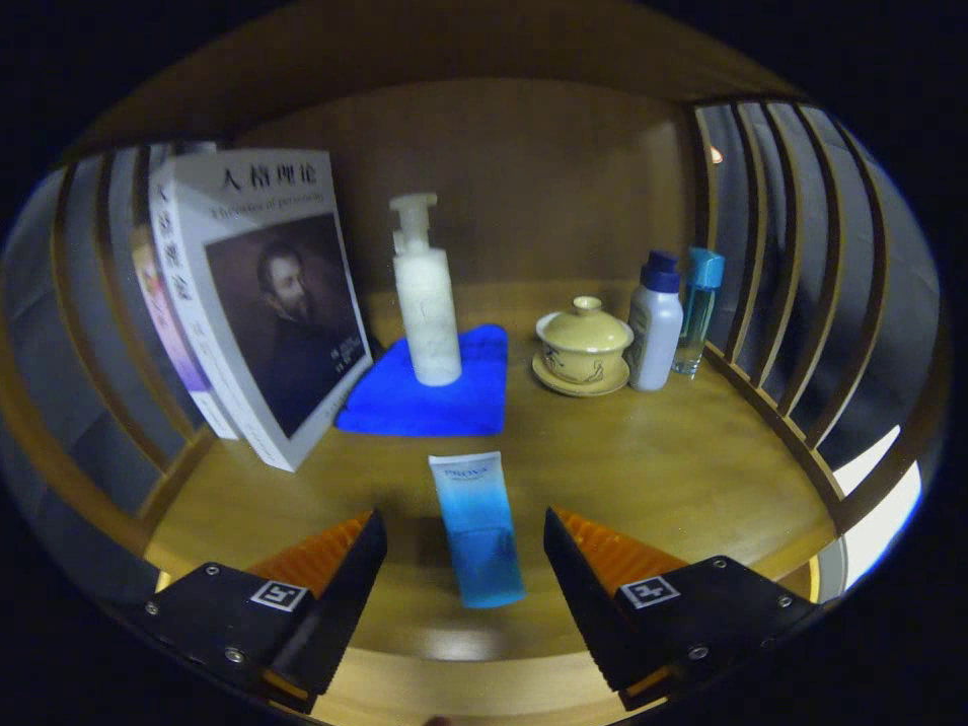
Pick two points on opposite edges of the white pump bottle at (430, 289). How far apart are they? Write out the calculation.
Real size ≈ 4.1 cm
Edges: (398, 294), (451, 286)
Size in pixels = √((451 - 398)² + (294 - 286)²) = 54 px
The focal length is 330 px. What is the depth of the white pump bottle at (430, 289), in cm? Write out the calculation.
Depth = focal length · real size / size in pixels = 330 · 4.1 / 54 = 25.1 cm
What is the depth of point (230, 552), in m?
0.155
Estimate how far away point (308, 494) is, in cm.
20.7
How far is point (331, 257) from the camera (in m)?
0.256
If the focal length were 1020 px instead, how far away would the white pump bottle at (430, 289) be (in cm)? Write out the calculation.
Depth = focal length · real size / size in pixels = 1020 · 4.1 / 54 = 77.4 cm
